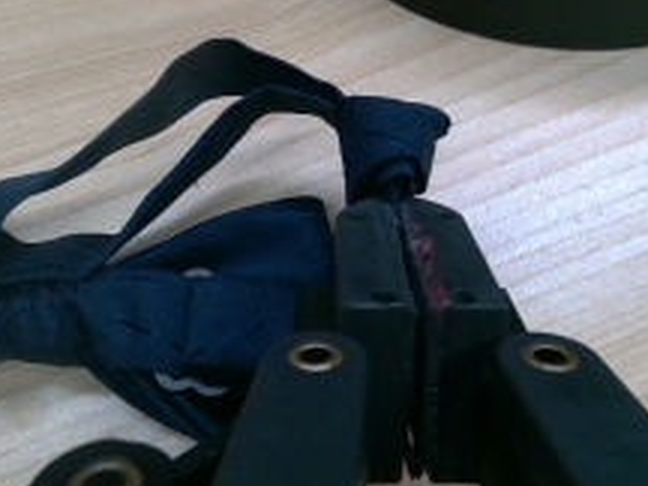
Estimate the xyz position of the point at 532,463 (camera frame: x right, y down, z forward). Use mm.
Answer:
(20, 21, 63)

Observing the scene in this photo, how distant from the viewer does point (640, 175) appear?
0.141 metres

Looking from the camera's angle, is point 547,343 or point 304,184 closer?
point 547,343

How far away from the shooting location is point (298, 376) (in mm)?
69

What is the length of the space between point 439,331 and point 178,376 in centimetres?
4.2

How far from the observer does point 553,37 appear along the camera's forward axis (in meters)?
0.155

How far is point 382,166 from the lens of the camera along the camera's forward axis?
111 mm

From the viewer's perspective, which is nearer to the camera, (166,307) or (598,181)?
(166,307)

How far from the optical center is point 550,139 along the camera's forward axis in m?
0.146

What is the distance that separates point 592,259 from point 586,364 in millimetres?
68

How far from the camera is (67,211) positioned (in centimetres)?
14.4

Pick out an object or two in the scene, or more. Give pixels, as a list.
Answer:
- navy bow tie (67, 298)

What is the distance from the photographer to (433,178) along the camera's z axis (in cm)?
14.3

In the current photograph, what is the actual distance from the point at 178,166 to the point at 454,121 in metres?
0.065

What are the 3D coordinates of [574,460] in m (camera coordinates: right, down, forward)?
(0.022, 0.019, 0.057)

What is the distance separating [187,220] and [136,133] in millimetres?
25

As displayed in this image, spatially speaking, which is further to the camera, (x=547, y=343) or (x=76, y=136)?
(x=76, y=136)

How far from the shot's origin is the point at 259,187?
0.473ft
